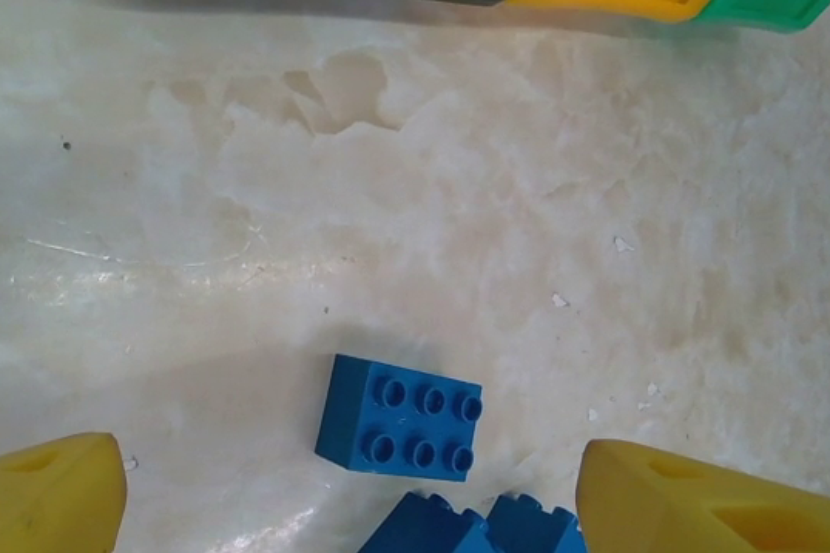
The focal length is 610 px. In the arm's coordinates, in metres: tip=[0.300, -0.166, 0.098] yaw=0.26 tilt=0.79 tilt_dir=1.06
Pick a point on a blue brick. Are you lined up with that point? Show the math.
Blue brick: at (543, 542)
Spot straight below the gripper: (166, 392)
Offset right in the picture ≈ 0.123 m
Offset up in the picture ≈ -0.058 m
Picture right, in the arm's axes = (cos(yaw), sin(yaw)) = (cos(0.26), sin(0.26)) = (0.966, 0.257)
Picture up, in the arm's axes = (-sin(yaw), cos(yaw)) = (-0.257, 0.966)
Move = offset right × picture right + offset up × picture up = 0.123 × (0.966, 0.257) + (-0.058) × (-0.257, 0.966) = (0.134, -0.024) m
Goal = tip + move = (0.300, -0.166) + (0.134, -0.024) = (0.434, -0.190) m
Length of the move = √(0.134² + (-0.024)²) = 0.136 m
Lined up (within 0.02 m)? 0.136 ≥ 0.02, so no
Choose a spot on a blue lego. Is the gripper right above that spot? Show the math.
Blue lego: at (392, 419)
Spot straight below the gripper: (166, 392)
Offset right in the picture ≈ 0.061 m
Offset up in the picture ≈ -0.010 m
Picture right, in the arm's axes = (cos(yaw), sin(yaw)) = (cos(0.26), sin(0.26)) = (0.966, 0.257)
Picture up, in the arm's axes = (-sin(yaw), cos(yaw)) = (-0.257, 0.966)
Move = offset right × picture right + offset up × picture up = 0.061 × (0.966, 0.257) + (-0.010) × (-0.257, 0.966) = (0.061, 0.006) m
Goal = tip + move = (0.300, -0.166) + (0.061, 0.006) = (0.361, -0.160) m
Length of the move = √(0.061² + 0.006²) = 0.061 m
Lined up (within 0.02 m)? 0.061 ≥ 0.02, so no
